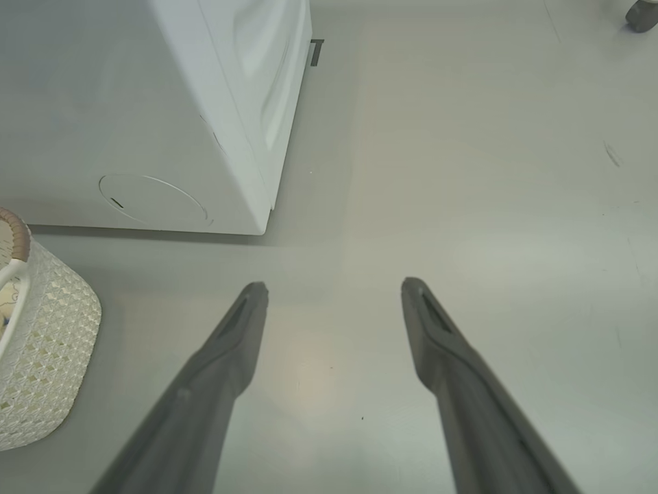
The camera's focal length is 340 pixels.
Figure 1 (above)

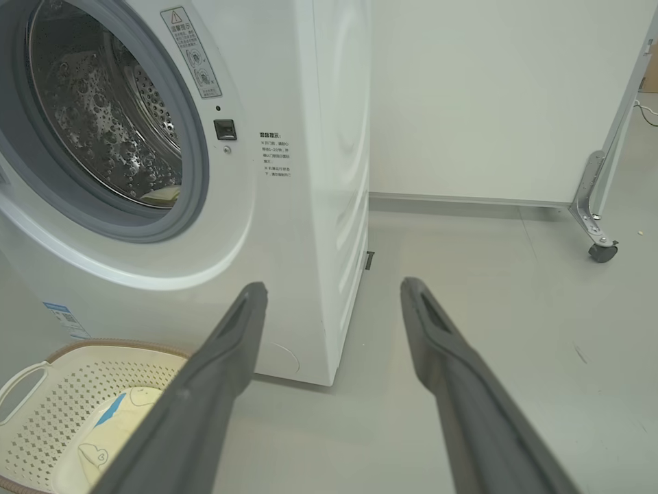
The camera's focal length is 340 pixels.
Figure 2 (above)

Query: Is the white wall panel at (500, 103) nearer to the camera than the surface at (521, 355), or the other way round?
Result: surface at (521, 355)
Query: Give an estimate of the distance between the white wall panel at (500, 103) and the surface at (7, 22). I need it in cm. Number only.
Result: 91.2
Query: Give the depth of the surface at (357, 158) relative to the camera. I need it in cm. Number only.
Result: 58.5
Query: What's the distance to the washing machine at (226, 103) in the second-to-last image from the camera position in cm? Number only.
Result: 26.7
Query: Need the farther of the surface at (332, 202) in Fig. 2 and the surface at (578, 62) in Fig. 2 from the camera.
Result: surface at (578, 62) in Fig. 2
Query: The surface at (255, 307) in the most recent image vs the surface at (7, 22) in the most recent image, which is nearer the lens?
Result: surface at (255, 307) in the most recent image
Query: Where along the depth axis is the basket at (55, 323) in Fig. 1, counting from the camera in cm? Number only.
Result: 30.6
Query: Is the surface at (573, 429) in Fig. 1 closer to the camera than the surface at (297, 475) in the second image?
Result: Yes.
